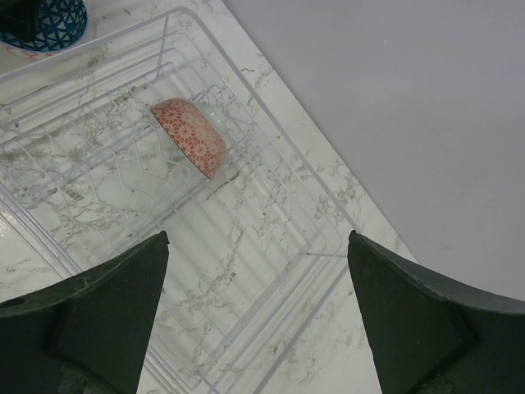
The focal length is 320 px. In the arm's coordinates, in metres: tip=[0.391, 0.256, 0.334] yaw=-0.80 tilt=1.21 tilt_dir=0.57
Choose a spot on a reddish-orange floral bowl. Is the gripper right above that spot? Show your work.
Reddish-orange floral bowl: pixel (179, 116)
Where the gripper would land: (145, 276)
Error right in the picture ≈ 0.000 m
Error up in the picture ≈ 0.167 m
Picture right, in the arm's axes = (cos(yaw), sin(yaw)) = (cos(-0.80), sin(-0.80)) = (0.697, -0.717)
Picture up, in the arm's axes = (-sin(yaw), cos(yaw)) = (0.717, 0.697)
Move = error right × picture right + error up × picture up = 0.000 × (0.697, -0.717) + 0.167 × (0.717, 0.697) = (0.120, 0.116) m
New position = tip + move = (0.391, 0.256) + (0.120, 0.116) = (0.511, 0.372) m
Length of the move = √(0.120² + 0.116²) = 0.167 m
Lined up (within 0.02 m)? 0.167 ≥ 0.02, so no
